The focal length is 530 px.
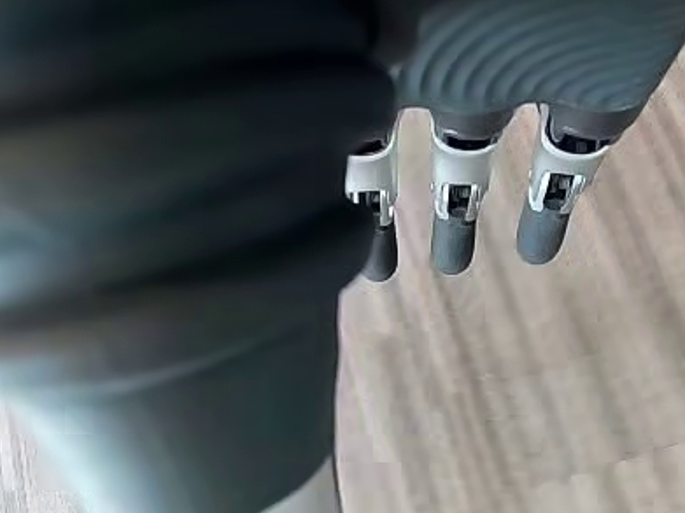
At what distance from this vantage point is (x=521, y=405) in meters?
0.534

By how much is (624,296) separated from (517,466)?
20.9 centimetres

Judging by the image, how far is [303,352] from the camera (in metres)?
0.063

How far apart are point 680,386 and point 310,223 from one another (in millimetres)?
532

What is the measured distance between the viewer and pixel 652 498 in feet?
1.487

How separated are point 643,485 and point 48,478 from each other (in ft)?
2.927

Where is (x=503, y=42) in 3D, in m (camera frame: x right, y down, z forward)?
(0.023, -0.031, 0.078)

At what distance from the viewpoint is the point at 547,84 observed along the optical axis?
0.089m

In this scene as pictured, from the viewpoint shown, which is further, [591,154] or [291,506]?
[591,154]

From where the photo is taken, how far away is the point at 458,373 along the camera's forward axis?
57.8cm

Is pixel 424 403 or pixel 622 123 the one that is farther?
pixel 424 403

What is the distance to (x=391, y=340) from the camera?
0.630m

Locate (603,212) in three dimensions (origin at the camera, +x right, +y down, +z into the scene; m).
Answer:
(0.273, -0.047, 0.533)

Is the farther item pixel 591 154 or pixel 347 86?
pixel 591 154

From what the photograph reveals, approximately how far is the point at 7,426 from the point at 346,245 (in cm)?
112.0

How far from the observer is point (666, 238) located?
1.627 feet

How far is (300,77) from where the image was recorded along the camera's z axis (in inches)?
2.13

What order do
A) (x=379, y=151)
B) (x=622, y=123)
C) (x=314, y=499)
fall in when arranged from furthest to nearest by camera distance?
1. (x=379, y=151)
2. (x=622, y=123)
3. (x=314, y=499)

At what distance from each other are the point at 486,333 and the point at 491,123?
471 mm

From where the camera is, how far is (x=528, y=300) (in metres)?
0.555

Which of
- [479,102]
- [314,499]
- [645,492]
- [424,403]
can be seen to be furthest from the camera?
[424,403]

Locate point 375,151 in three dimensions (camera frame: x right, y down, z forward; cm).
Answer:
(1.0, -2.8, 14.9)

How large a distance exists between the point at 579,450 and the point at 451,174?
0.451 metres
